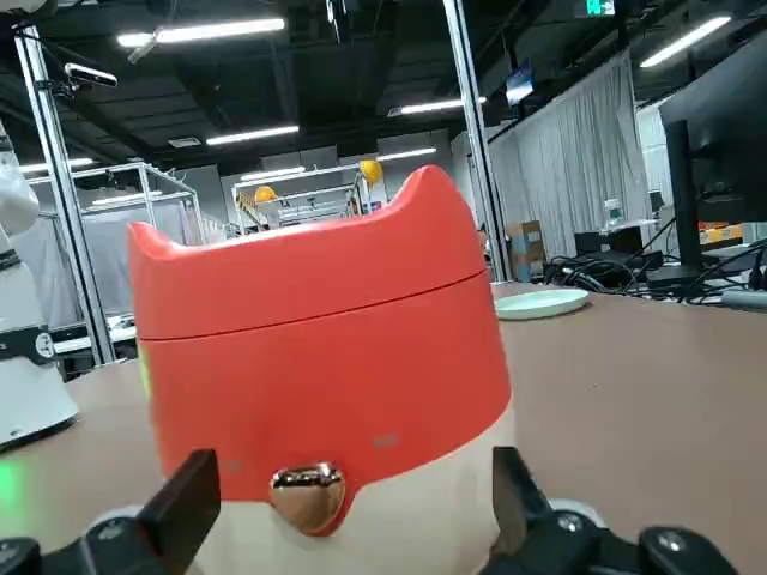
**From this photo, how wide is the latch? (in centimeters) Tell me briefly.**
2.5 cm or so.

**Where along the depth axis is the latch, counting from the camera? (in centimeters) Tell me briefly.**
Depth: 15.6 cm.

**What depth does the camera see the cooker at? (in centimeters) Tell me briefly.**
The depth is 16.0 cm.

